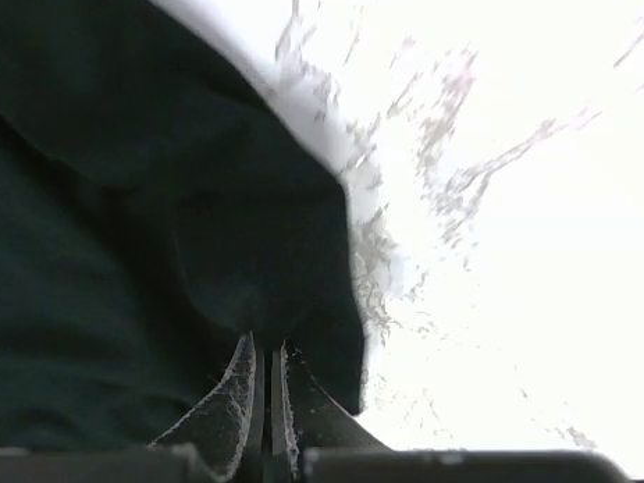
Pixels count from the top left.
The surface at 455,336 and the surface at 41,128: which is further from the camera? surface at 455,336
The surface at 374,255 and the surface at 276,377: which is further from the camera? surface at 374,255
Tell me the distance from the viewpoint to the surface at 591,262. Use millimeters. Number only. 221
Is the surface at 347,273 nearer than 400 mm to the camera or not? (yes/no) yes
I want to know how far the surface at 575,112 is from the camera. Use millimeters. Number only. 206
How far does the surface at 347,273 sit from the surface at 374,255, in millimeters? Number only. 21
